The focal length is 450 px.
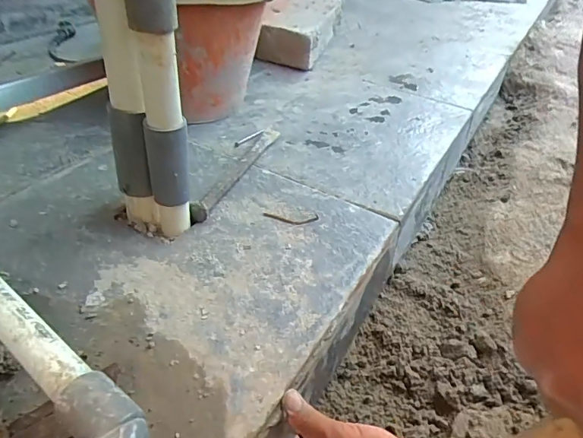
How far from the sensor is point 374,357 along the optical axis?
1.704ft

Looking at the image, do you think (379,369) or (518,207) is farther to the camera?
(518,207)

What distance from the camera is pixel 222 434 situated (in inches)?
12.79

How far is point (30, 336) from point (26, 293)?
0.494ft

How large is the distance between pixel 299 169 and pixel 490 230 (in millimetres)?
312

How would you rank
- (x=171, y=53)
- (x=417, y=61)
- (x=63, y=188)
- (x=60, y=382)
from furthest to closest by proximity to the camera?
(x=417, y=61), (x=63, y=188), (x=171, y=53), (x=60, y=382)

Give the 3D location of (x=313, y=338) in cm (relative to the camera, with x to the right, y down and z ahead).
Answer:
(2.0, 10.6, 39.5)

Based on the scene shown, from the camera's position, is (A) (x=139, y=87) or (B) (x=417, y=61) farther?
(B) (x=417, y=61)

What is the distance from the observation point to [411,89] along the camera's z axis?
893mm

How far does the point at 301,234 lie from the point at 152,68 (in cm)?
23.2

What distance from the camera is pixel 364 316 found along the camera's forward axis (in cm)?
56.6

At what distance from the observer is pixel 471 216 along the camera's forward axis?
728 mm

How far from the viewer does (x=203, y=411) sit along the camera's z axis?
0.337 meters

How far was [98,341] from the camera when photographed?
378 millimetres

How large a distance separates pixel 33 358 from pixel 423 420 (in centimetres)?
35.0

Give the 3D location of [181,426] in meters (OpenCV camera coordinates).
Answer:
(-0.080, 0.152, 0.326)

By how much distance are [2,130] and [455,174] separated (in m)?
0.764

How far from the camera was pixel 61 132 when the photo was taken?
2.184 ft

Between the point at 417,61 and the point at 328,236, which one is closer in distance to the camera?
the point at 328,236

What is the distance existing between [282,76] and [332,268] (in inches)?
22.06

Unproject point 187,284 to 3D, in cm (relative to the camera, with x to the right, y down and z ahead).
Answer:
(-10.2, 6.3, 43.5)

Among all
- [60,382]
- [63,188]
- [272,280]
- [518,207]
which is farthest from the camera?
[518,207]

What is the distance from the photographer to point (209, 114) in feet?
2.345
